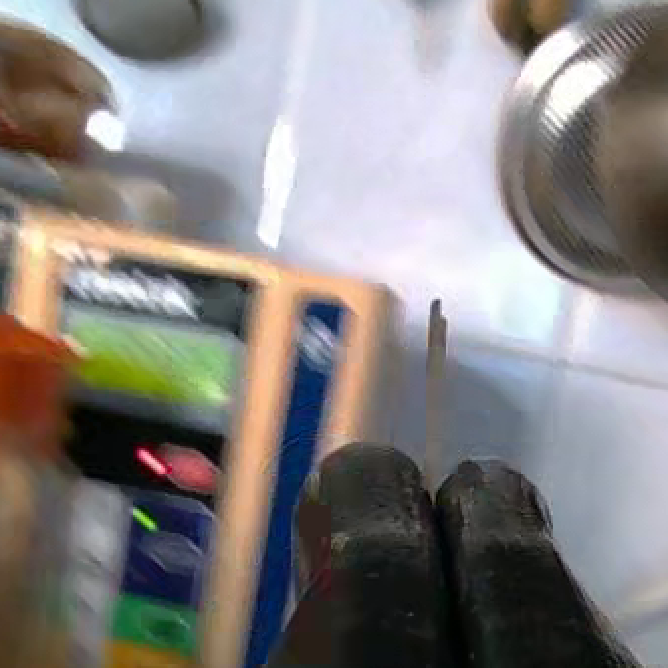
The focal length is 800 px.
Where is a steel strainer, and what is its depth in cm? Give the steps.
Location: (546, 163)
Edges: (566, 277), (591, 18)
Apparent size = sqrt((591 - 566)**2 + (277 - 18)**2) = 260 px
Actual size ~ 15.0 cm
Depth = focal length * actual size / apparent size = 800 * 15.0 / 260 = 46.2 cm
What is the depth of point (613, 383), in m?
0.486
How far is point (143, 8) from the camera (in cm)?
48.0
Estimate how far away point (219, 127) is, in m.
0.488
